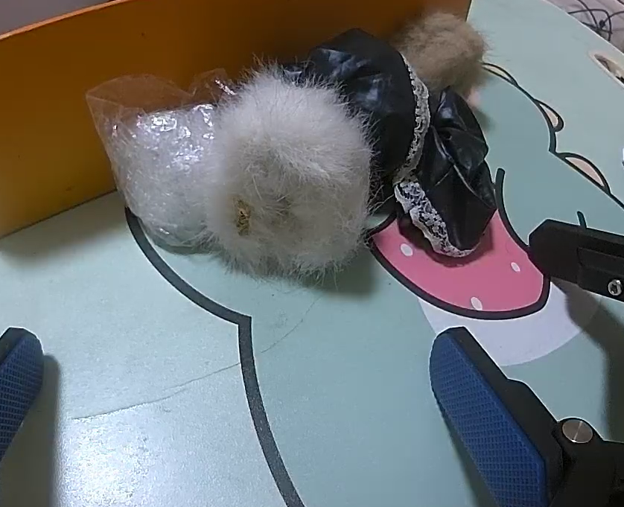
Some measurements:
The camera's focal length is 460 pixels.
[INFO] pixel 526,222 range from camera: 16 cm.
[INFO] farther one between pixel 357,135 and pixel 568,111: Pixel 568,111.
[INFO] pixel 243,97 z distance from camera: 11 cm.
[INFO] d(pixel 151,379, pixel 526,222): 14 cm.
